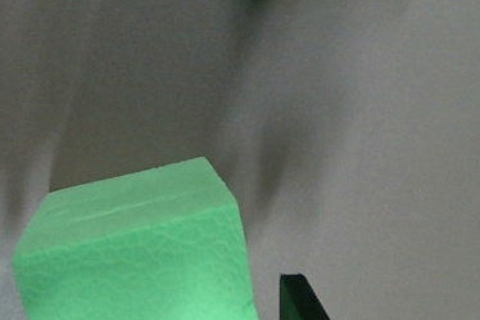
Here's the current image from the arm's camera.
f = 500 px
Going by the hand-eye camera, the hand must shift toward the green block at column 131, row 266 up.
